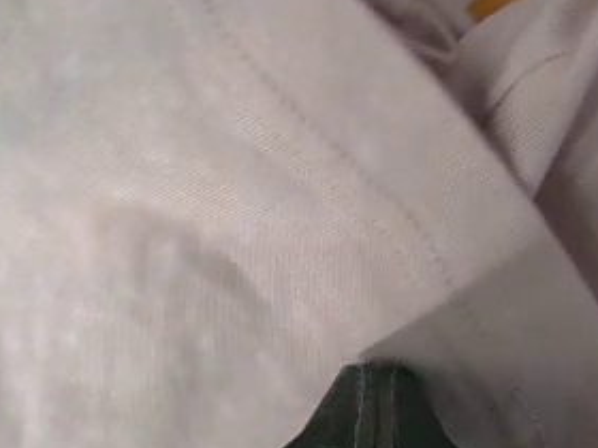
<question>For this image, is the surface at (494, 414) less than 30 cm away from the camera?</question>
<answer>yep</answer>
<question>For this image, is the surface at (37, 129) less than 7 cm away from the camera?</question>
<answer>nope</answer>
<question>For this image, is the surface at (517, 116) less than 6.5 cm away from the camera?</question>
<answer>nope</answer>
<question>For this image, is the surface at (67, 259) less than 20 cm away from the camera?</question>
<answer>yep</answer>
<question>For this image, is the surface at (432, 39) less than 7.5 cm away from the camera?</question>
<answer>nope</answer>
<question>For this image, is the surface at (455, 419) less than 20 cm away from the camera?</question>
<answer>yep</answer>
